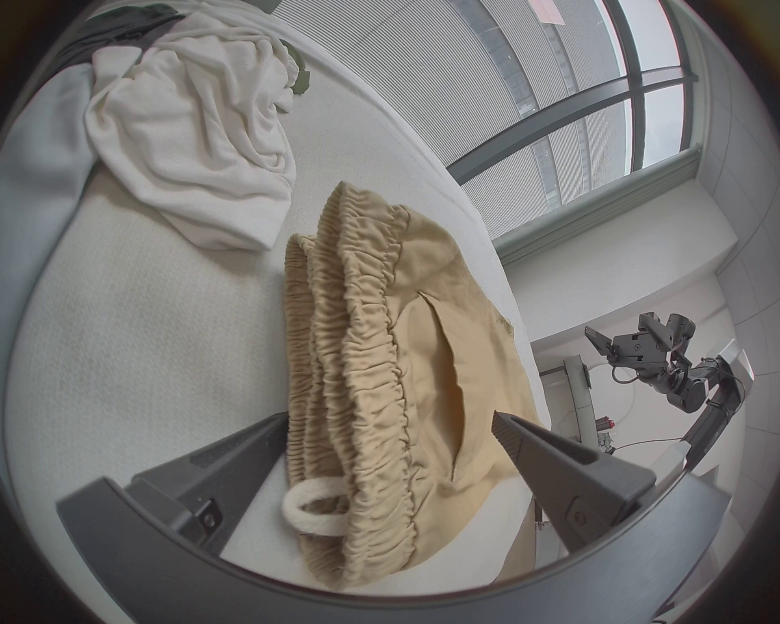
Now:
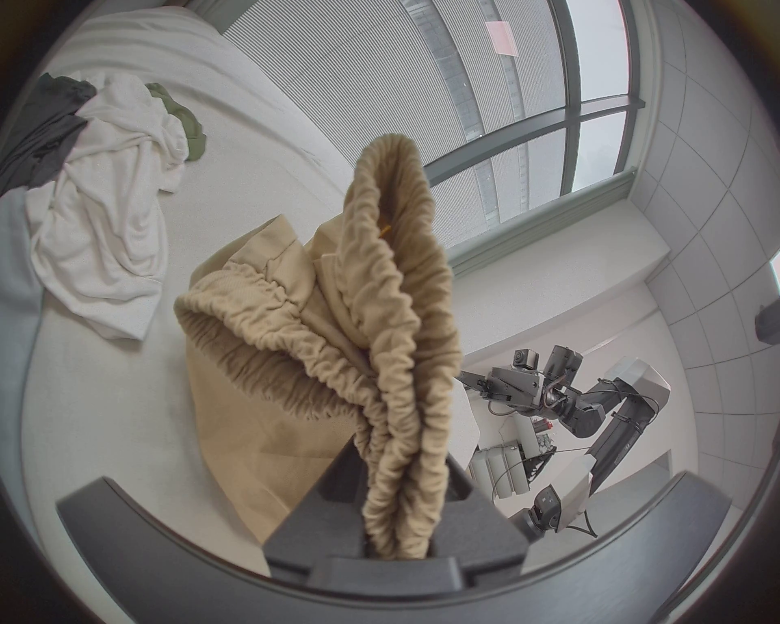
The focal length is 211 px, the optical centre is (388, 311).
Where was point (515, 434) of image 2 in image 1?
[576, 430]
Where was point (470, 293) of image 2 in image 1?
[532, 278]
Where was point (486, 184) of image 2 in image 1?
[545, 161]
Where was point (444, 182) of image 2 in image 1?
[502, 161]
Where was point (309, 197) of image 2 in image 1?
[394, 164]
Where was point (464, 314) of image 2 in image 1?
[527, 301]
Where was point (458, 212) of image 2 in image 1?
[519, 192]
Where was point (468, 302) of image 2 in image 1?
[531, 289]
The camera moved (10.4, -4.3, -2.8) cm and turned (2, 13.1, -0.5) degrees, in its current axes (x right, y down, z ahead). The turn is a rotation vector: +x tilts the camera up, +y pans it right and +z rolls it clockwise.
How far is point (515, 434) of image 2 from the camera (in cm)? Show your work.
Match in image 1: (576, 430)
Lens distortion: too large to triangulate
Estimated depth: about 202.9 cm
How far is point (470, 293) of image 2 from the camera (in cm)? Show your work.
Match in image 1: (532, 278)
Lens distortion: too large to triangulate
Estimated depth: about 197.3 cm
